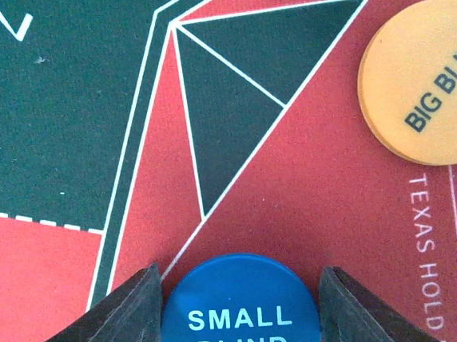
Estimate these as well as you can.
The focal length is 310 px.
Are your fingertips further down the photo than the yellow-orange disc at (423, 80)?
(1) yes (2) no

1

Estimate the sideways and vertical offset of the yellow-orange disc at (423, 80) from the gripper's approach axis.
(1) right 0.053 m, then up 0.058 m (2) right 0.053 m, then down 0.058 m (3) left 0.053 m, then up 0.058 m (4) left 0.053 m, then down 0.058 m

1

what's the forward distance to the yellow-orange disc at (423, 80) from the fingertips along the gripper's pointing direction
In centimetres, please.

2.2 cm.

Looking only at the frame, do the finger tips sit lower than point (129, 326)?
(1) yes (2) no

2

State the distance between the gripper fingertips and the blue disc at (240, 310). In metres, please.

0.007 m.

